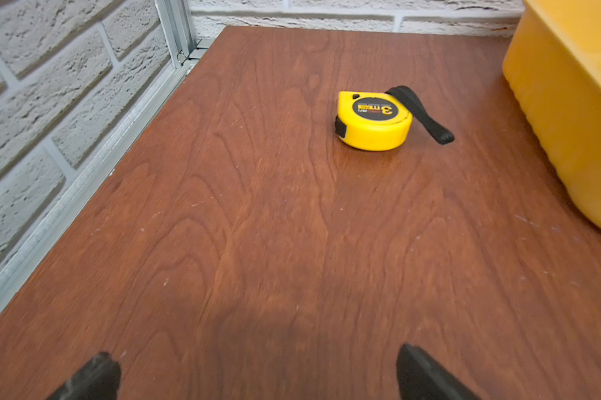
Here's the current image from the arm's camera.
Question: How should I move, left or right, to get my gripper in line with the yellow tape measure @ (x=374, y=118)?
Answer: Going by the photo, right.

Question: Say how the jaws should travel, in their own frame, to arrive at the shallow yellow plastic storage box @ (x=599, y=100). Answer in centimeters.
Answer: It's 20 cm right, 5 cm up and 12 cm forward in the gripper's frame.

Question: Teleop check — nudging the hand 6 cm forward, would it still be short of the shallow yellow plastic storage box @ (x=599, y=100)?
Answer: yep

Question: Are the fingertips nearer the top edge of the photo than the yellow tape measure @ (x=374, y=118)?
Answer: Nope.

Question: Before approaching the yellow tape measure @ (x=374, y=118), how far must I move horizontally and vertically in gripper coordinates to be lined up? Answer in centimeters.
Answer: To line the gripper up with the yellow tape measure @ (x=374, y=118) in its own frame, it should move 9 cm right and 3 cm up.

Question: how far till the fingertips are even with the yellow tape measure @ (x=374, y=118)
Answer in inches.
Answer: It's 7 in.

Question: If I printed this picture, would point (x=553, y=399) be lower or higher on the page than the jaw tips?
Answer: Point (x=553, y=399) is lower in the picture.

